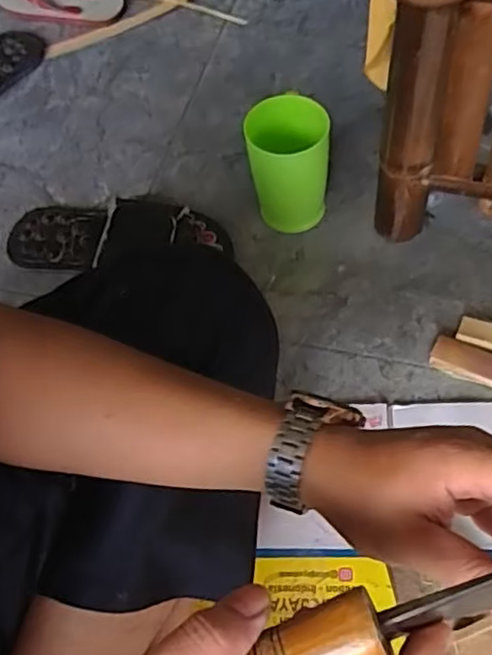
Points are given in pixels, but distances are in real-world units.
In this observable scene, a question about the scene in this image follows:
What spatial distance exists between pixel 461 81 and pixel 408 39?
0.192ft

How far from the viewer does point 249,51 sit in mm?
958

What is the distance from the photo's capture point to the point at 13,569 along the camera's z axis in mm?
447

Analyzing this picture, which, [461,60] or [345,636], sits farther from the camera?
[461,60]

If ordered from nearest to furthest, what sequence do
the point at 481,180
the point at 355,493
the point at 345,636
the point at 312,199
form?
the point at 345,636 < the point at 355,493 < the point at 481,180 < the point at 312,199

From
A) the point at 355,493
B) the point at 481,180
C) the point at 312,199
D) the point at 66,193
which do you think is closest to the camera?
the point at 355,493

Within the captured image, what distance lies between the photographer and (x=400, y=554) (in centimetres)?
29.5

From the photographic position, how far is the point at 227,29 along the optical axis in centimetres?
98.2

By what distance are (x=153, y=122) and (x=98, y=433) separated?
24.72 inches

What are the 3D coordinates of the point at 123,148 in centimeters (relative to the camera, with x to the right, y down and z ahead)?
(-16.4, -24.0, 88.3)

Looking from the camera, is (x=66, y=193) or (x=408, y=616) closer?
(x=408, y=616)

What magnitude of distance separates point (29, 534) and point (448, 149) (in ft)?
1.641

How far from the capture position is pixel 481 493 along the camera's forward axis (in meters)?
0.272

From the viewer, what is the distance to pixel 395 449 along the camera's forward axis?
30.0 cm

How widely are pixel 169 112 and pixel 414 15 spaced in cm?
45.8

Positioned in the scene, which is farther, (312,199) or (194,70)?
(194,70)

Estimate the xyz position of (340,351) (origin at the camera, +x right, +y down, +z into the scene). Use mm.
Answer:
(103, 27, 676)

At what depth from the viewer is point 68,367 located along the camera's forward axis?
37.9 centimetres

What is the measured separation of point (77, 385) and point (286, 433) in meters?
0.129

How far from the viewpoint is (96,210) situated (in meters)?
0.819

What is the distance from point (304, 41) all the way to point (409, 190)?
403 mm

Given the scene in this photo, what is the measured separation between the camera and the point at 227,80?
941 millimetres

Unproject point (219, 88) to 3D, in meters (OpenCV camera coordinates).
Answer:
(-0.036, -0.338, 0.930)
